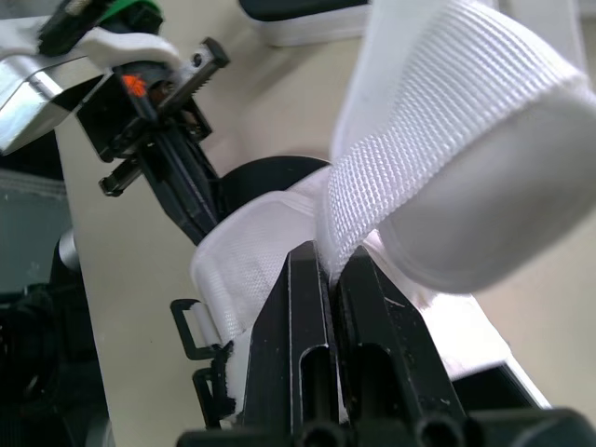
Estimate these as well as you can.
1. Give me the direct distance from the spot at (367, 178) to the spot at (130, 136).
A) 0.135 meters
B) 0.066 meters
A)
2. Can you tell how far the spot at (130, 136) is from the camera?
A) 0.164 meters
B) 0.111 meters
A)
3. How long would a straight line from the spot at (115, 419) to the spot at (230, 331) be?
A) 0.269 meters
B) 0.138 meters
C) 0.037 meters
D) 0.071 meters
B)
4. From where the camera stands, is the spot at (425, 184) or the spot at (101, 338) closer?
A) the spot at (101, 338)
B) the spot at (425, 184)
B)
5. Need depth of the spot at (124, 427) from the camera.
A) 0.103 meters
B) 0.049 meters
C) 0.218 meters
C)
